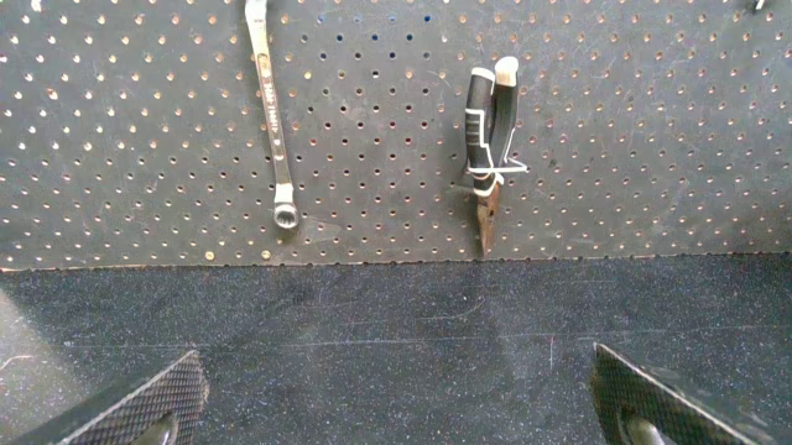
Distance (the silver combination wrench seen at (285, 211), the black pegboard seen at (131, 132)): 13.6 centimeters
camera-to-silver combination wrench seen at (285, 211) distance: 34.4 centimeters
